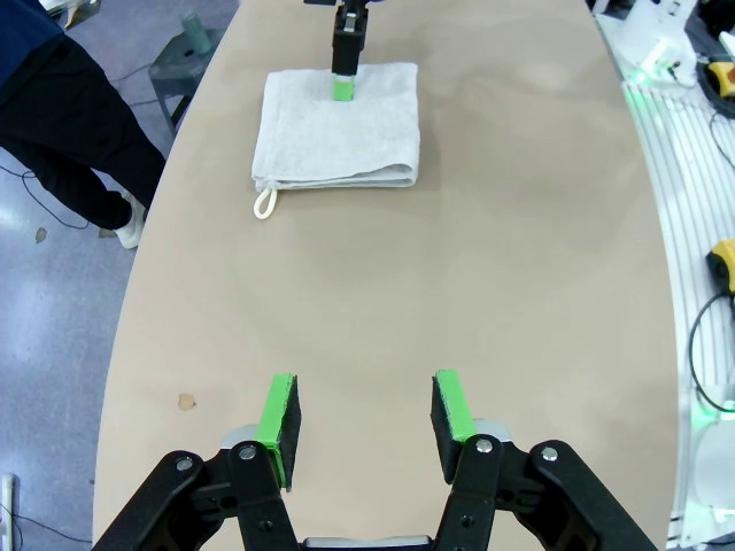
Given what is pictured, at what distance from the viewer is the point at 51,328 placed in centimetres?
133.6

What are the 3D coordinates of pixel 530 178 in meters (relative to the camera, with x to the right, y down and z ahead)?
(0.181, -0.116, 0.426)

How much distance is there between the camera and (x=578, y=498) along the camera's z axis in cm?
7.7

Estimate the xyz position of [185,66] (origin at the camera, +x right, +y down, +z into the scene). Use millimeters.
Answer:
(-597, -721, 1160)

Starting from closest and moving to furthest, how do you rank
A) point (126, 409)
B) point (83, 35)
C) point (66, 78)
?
point (126, 409), point (66, 78), point (83, 35)

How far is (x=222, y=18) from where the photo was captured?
74.41 inches

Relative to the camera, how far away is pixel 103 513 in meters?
0.33

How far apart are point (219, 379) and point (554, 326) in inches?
12.67

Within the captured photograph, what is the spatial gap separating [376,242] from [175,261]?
214 millimetres

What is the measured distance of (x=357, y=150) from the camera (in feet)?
1.46

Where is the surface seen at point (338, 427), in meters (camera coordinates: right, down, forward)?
(-0.024, 0.127, 0.352)

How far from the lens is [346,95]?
0.45 m

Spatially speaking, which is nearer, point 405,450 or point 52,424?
point 405,450

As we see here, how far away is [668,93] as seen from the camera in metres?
0.64

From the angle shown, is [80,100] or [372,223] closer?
[372,223]

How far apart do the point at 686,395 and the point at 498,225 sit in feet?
1.31

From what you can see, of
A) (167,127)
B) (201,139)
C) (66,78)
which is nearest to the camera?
(201,139)

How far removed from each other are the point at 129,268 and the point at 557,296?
1492mm

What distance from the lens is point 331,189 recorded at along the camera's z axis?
43.2 centimetres

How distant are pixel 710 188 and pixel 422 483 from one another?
0.73 m

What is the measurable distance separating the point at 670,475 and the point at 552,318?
21.7 cm

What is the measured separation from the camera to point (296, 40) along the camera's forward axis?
0.52 metres

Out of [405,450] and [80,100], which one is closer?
[405,450]
